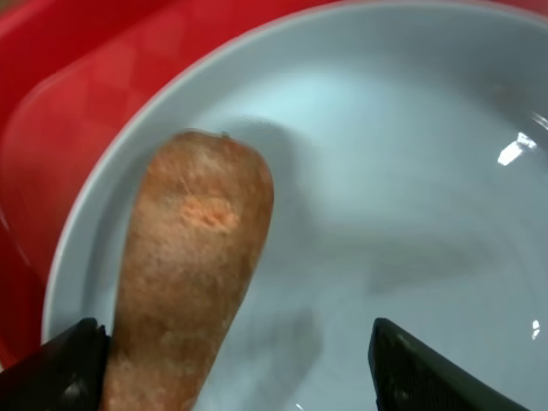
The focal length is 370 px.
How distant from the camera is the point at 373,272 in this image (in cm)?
12.1

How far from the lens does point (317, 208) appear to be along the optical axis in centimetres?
11.6

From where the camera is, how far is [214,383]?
0.393 ft

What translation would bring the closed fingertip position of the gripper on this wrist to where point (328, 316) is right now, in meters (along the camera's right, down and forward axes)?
(0.027, 0.002, 0.026)

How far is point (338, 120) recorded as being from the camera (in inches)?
4.34

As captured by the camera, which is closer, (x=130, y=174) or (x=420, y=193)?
(x=130, y=174)

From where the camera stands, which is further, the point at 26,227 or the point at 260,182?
the point at 26,227

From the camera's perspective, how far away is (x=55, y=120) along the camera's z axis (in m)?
0.107

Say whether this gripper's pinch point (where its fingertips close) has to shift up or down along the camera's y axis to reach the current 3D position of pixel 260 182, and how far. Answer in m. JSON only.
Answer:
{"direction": "up", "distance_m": 0.039}

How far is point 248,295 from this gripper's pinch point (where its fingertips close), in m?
0.023

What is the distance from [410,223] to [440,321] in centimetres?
3.4

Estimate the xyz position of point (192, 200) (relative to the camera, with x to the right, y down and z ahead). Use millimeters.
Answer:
(-18, -1, 79)

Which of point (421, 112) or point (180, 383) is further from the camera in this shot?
point (421, 112)

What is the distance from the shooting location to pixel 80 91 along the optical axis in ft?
0.350

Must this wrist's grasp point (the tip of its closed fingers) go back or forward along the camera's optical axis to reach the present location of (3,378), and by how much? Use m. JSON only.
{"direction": "back", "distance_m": 0.036}

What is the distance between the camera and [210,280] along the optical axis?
82 mm

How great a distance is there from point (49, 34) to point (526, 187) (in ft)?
0.480

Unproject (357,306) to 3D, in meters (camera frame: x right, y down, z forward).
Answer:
(0.027, 0.032, 0.122)

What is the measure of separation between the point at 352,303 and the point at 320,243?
2.2cm

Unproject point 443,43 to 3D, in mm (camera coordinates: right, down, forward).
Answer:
(43, -41, 97)

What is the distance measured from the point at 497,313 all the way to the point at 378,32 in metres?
0.095

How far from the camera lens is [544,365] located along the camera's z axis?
0.419 ft

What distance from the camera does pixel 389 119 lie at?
0.366 feet

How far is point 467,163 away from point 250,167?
71 millimetres
